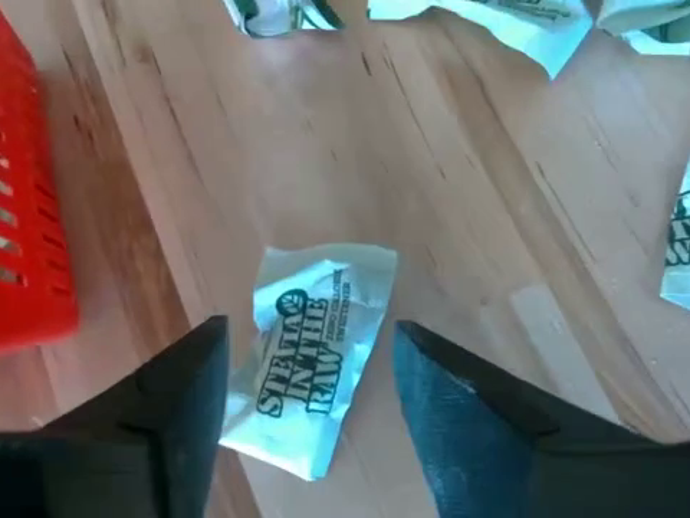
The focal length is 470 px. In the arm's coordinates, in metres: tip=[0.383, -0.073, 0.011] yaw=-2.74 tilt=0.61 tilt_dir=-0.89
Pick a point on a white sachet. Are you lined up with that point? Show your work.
White sachet: pixel (322, 289)
Spot straight below the gripper: (321, 346)
Error right in the image ~ 0.000 m
Error up in the image ~ 0.014 m
Image right, in the arm's axes = (cos(yaw), sin(yaw)) = (cos(-2.74), sin(-2.74)) = (-0.920, -0.391)
Image up, in the arm's axes = (-sin(yaw), cos(yaw)) = (0.391, -0.920)
Move = error right * image right + error up * image up = 0.000 * (-0.920, -0.391) + 0.014 * (0.391, -0.920) = (0.005, -0.013) m
Goal = tip + move = (0.383, -0.073) + (0.005, -0.013) = (0.388, -0.086) m
Length of the move = sqrt(0.005**2 + (-0.013)**2) = 0.014 m
Lined up (within 0.02 m)? 0.014 < 0.02, so yes
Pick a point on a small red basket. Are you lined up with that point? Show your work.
Small red basket: pixel (16, 308)
Spot straight below the gripper: (321, 346)
Error right in the image ~ -0.058 m
Error up in the image ~ 0.006 m
Image right, in the arm's axes = (cos(yaw), sin(yaw)) = (cos(-2.74), sin(-2.74)) = (-0.920, -0.391)
Image up, in the arm's axes = (-sin(yaw), cos(yaw)) = (0.391, -0.920)
Move = error right * image right + error up * image up = -0.058 * (-0.920, -0.391) + 0.006 * (0.391, -0.920) = (0.056, 0.017) m
Goal = tip + move = (0.383, -0.073) + (0.056, 0.017) = (0.439, -0.056) m
Length of the move = sqrt(0.056**2 + 0.017**2) = 0.059 m
Lined up (within 0.02 m)? 0.059 >= 0.02, so no
